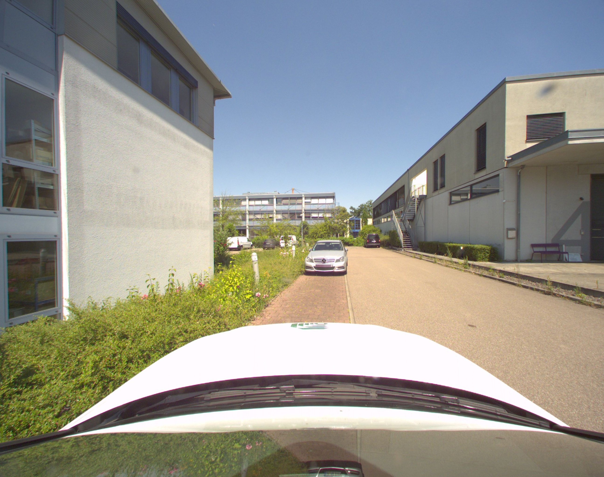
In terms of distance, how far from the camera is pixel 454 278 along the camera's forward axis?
330 inches

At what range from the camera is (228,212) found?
39.2 metres

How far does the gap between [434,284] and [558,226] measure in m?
9.35

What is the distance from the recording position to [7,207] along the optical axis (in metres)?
4.51

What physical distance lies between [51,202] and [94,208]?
74 centimetres

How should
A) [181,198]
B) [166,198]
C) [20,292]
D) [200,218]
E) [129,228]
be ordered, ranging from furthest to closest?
1. [200,218]
2. [181,198]
3. [166,198]
4. [129,228]
5. [20,292]

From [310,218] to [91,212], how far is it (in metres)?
47.0

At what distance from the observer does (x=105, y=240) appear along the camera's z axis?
6.11 metres

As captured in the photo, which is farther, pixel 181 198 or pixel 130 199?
pixel 181 198

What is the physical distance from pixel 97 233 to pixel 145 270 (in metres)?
1.84

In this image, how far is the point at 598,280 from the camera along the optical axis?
667 cm

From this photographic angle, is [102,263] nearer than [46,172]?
No

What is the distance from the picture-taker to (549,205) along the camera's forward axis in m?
11.2

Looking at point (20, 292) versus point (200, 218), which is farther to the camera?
point (200, 218)

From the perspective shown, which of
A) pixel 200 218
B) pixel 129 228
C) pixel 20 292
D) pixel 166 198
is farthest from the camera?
pixel 200 218

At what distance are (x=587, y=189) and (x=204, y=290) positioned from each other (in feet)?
56.7

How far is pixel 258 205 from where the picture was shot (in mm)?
47786

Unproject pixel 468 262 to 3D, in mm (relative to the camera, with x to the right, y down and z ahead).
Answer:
(7686, 1167, 10693)

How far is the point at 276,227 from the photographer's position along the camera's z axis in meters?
39.1

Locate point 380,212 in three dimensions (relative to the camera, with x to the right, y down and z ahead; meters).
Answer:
(15.59, -5.20, 47.43)

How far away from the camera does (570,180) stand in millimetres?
11007

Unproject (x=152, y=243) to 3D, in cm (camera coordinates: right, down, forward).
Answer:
(-515, 23, 757)

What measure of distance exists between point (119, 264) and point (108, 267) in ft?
1.01
